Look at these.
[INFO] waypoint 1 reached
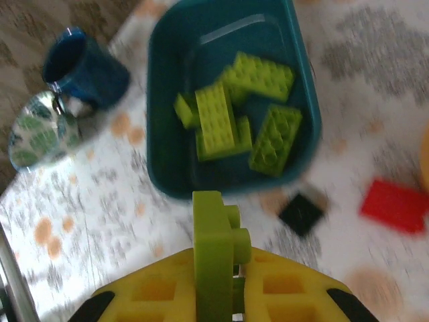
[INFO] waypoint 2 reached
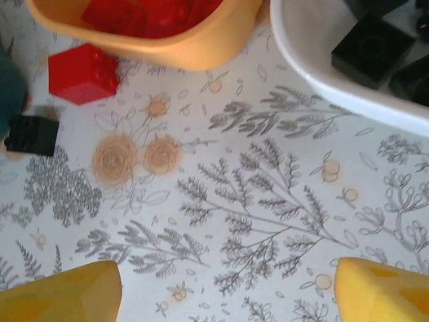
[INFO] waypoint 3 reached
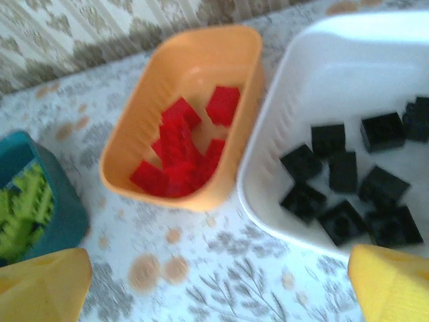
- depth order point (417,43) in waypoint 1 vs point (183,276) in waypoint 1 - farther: point (417,43) in waypoint 1
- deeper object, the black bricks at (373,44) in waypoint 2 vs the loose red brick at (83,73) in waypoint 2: the loose red brick
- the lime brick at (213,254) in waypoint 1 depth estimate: 0.06 m
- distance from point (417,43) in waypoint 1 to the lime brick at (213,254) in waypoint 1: 0.29 m
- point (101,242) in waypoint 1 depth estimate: 0.34 m
